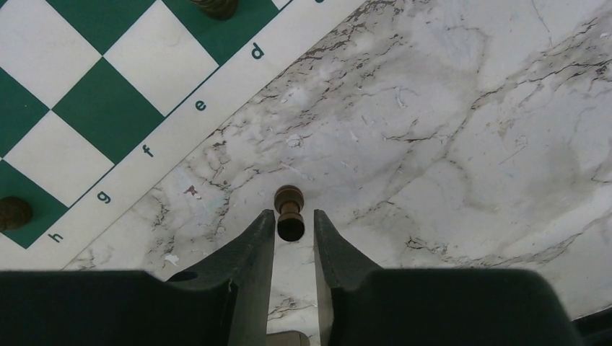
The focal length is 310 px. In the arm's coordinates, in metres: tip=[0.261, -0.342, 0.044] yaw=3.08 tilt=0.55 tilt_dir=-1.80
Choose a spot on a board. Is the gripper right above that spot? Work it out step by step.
Board: at (128, 73)
Going straight down, the gripper lands at: (293, 216)
Offset right in the image: about -0.074 m
Offset up in the image: about 0.065 m
Image right, in the arm's axes = (cos(yaw), sin(yaw)) = (cos(3.08), sin(3.08)) = (-0.998, 0.062)
Image up, in the arm's axes = (-sin(yaw), cos(yaw)) = (-0.062, -0.998)
Move = offset right * image right + offset up * image up = -0.074 * (-0.998, 0.062) + 0.065 * (-0.062, -0.998) = (0.070, -0.069) m
Goal = tip + move = (0.261, -0.342) + (0.070, -0.069) = (0.331, -0.411) m
Length of the move = sqrt(0.070^2 + (-0.069)^2) = 0.098 m
Lined up (within 0.02 m)? 0.098 >= 0.02, so no
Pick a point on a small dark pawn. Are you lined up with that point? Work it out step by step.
Small dark pawn: at (16, 209)
Going straight down, the gripper lands at: (293, 216)
Offset right in the image: about -0.139 m
Offset up in the image: about -0.002 m
Image right, in the arm's axes = (cos(yaw), sin(yaw)) = (cos(3.08), sin(3.08)) = (-0.998, 0.062)
Image up, in the arm's axes = (-sin(yaw), cos(yaw)) = (-0.062, -0.998)
Move = offset right * image right + offset up * image up = -0.139 * (-0.998, 0.062) + (-0.002) * (-0.062, -0.998) = (0.139, -0.007) m
Goal = tip + move = (0.261, -0.342) + (0.139, -0.007) = (0.400, -0.349) m
Length of the move = sqrt(0.139^2 + (-0.007)^2) = 0.139 m
Lined up (within 0.02 m)? 0.139 >= 0.02, so no
